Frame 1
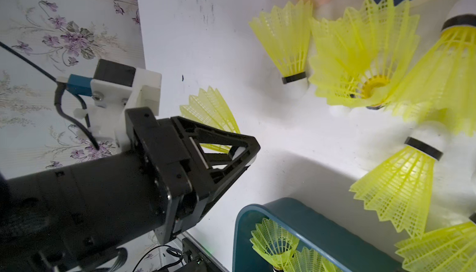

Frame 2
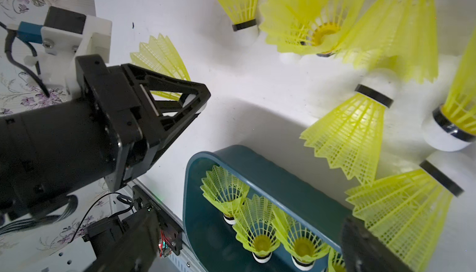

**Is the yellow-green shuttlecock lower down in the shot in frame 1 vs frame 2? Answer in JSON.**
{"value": "yes"}

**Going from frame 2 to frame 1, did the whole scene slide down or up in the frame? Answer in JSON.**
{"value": "down"}

